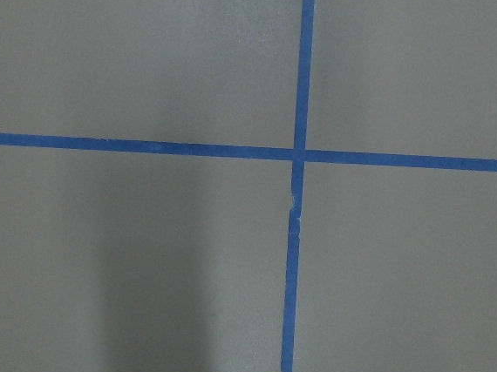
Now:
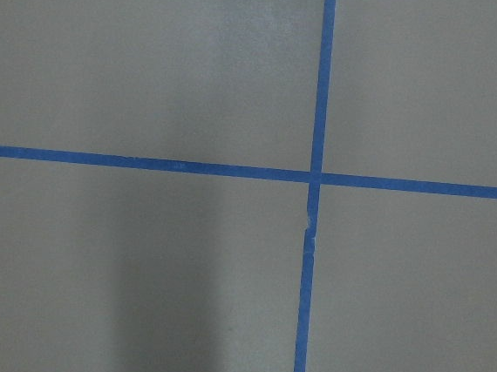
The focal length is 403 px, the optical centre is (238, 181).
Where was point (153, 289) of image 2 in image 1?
[134, 276]
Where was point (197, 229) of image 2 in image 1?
[177, 213]
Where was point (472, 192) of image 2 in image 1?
[463, 165]
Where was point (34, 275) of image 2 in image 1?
[9, 266]
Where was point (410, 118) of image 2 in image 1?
[398, 88]
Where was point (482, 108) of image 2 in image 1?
[474, 76]
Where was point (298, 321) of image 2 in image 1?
[285, 304]
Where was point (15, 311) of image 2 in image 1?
out of view
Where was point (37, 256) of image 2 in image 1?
[11, 246]
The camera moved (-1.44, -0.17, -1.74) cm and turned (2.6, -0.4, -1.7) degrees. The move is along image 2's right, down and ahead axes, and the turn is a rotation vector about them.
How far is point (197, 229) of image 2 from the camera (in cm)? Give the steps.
Match in image 1: (177, 213)
Lens distortion: small
With the camera's turn undone = (177, 213) rotated by (-2.6, 0.4, 1.7) degrees = (178, 230)
Parallax in x = 178 - 197 = -19 px
Pixels from centre = 178 - 238 = -60 px
Depth = (focal length * move right - pixels from centre * move ahead) / parallax = (403 * (-1.44) - (-60) * (-1.74)) / (-19) = (-580.32 - 104.4) / (-19) = -684.72 / (-19) = 36.0 cm
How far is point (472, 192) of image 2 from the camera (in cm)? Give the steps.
Match in image 1: (463, 165)
Lens distortion: small
With the camera's turn undone = (463, 165) rotated by (-2.6, 0.4, 1.7) degrees = (467, 190)
Parallax in x = 467 - 472 = -5 px, too small to triangulate
Depth: about 35.4 cm
